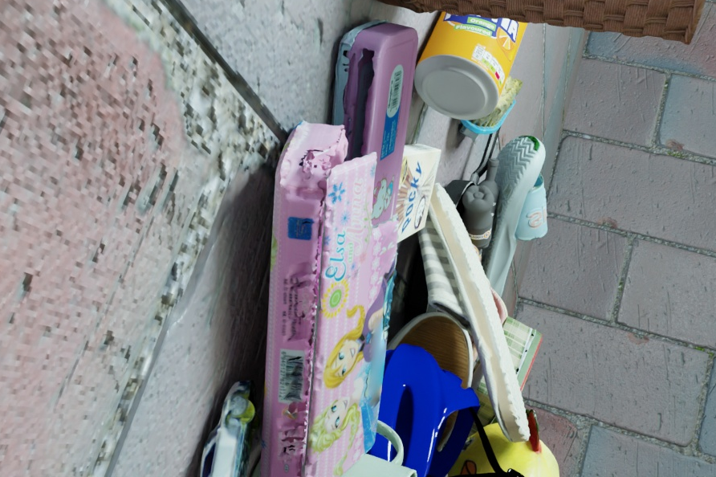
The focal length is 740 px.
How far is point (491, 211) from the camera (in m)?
0.90
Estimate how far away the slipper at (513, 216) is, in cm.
96.7
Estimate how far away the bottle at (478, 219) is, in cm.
87.8
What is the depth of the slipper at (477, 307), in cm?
73.4
